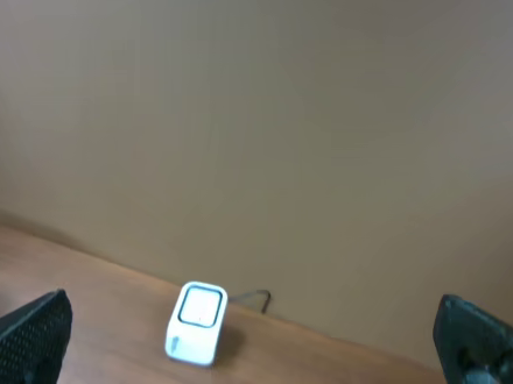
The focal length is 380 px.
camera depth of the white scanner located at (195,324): 68 centimetres
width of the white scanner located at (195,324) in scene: 9 centimetres
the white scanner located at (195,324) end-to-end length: 14 centimetres
